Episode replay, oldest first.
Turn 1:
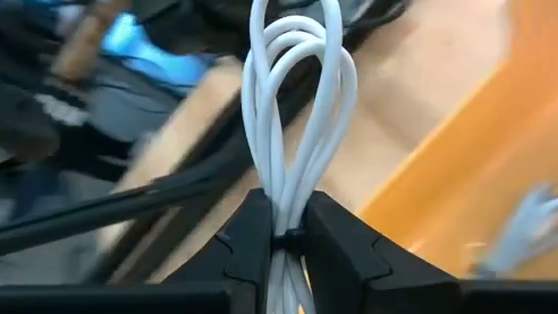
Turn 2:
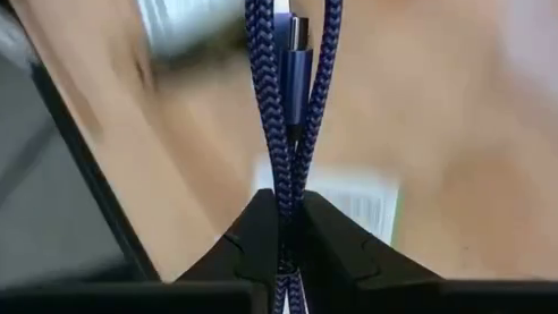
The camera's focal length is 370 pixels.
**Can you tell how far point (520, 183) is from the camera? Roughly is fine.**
approximately 18 cm

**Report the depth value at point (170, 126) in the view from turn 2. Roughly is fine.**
approximately 27 cm

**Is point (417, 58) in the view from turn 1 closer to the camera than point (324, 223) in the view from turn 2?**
no

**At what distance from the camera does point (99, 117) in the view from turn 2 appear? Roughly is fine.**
approximately 31 cm

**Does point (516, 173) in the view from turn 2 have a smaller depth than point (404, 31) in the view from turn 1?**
yes

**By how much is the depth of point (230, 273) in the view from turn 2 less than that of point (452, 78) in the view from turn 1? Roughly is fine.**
20 cm

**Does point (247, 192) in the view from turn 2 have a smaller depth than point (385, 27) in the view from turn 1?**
yes

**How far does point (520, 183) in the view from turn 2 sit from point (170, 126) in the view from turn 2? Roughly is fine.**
approximately 22 cm

